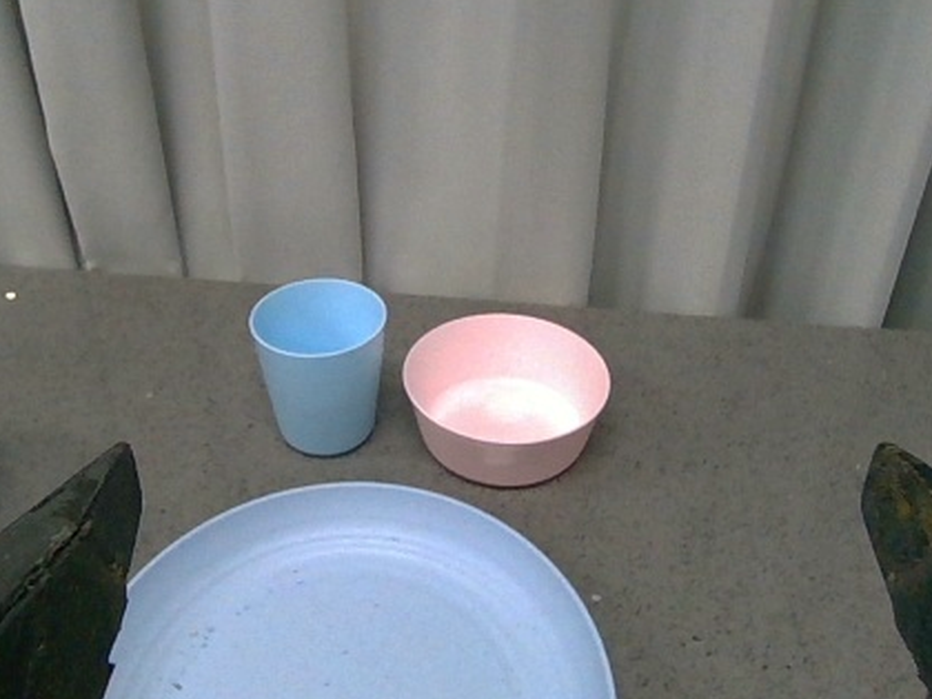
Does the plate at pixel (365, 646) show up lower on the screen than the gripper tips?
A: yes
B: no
A

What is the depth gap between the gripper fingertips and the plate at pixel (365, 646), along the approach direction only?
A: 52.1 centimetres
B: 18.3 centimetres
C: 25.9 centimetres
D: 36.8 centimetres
B

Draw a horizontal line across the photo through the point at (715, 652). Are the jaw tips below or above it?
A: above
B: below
A

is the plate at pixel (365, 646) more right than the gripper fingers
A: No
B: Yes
A

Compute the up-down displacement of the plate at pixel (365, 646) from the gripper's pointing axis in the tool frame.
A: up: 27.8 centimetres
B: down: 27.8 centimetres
B

